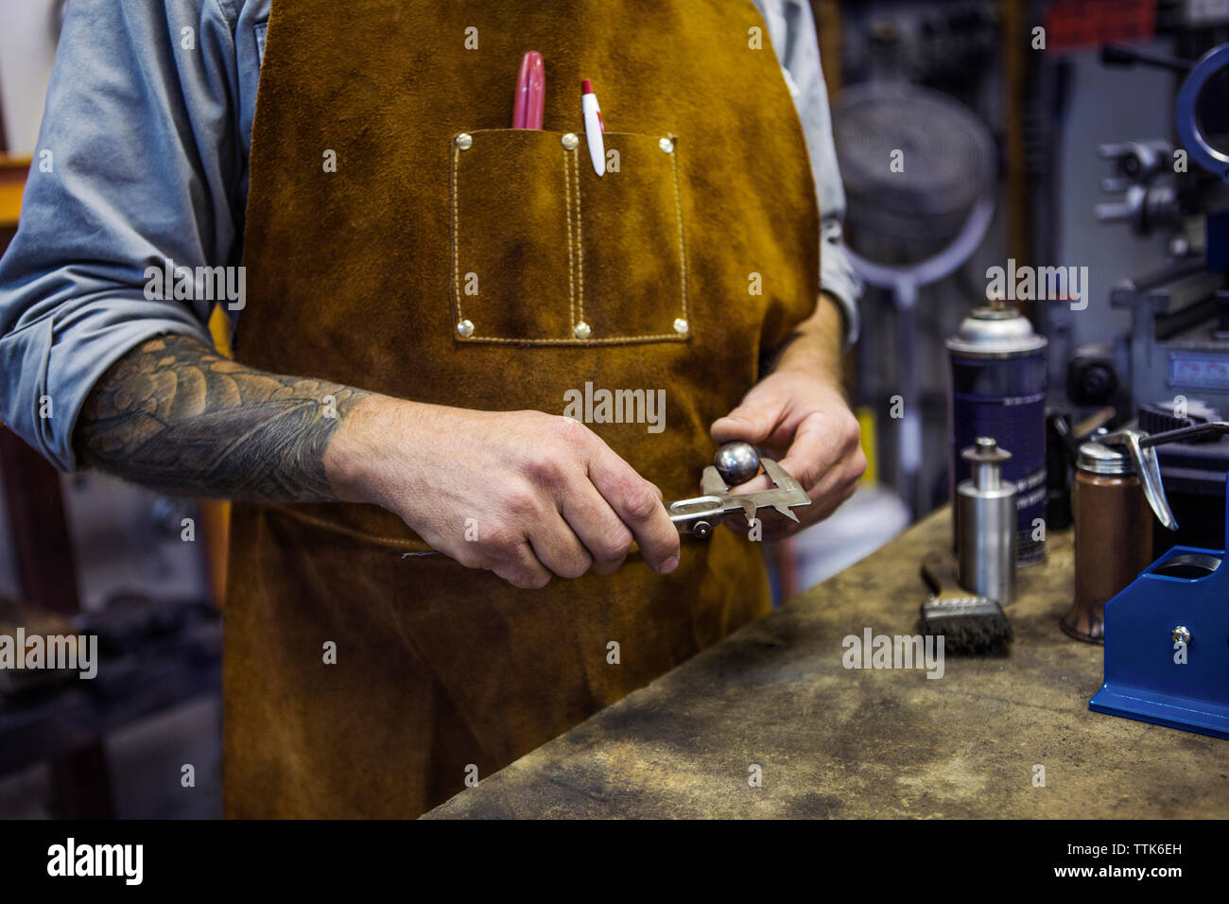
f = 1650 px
### Does the apron pocket measure less than 20 cm from side to side? Return JSON.
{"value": true}

### Does the metal canister at (1000, 412) surpass 9 cm in width? Return JSON.
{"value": false}

### Where along the depth axis is the apron pocket, counting from the camera (cm)? Return JSON.
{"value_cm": 109.8}

### What's the span of the metal canister at (1000, 412) along its longest direction (cm)? Return JSON.
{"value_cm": 19.4}

### What's the depth to the metal canister at (1000, 412) (cm)? Return JSON.
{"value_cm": 123.5}

### Could you tell me the width of the red and white marker pen at (594, 127) (cm)? Return JSON.
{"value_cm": 1.3}

